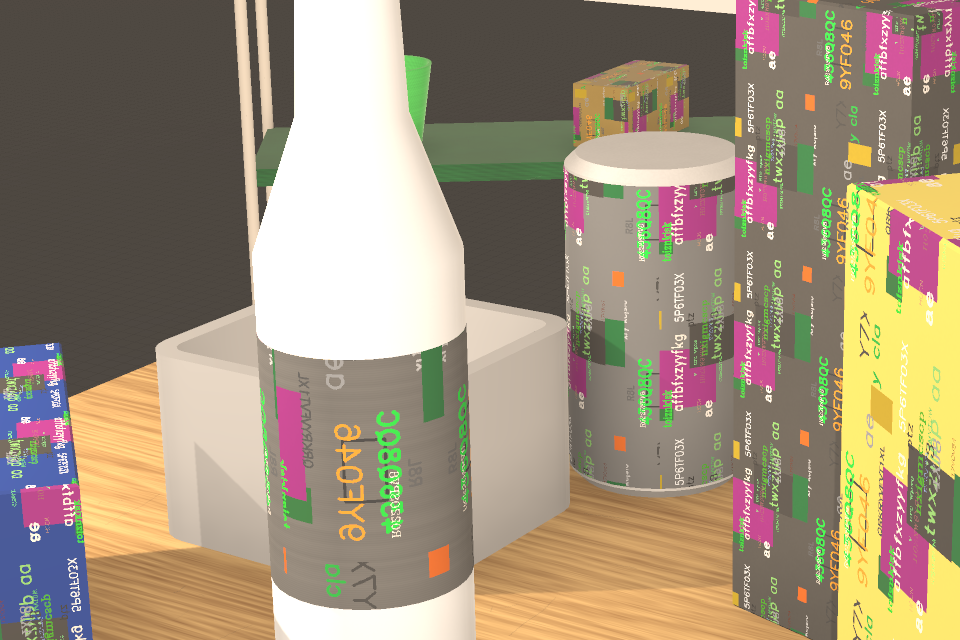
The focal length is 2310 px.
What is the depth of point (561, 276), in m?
3.560
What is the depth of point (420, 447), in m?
0.647
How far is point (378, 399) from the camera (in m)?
0.638
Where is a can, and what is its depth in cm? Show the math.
Pixel: (651, 311)
Opposite edges: (649, 131), (649, 496)
Size in the image = 496 - 131 = 365 px
Real size ≈ 13.3 cm
Distance = focal length × real size / size in the image = 2310 × 13.3 / 365 = 84.2 cm
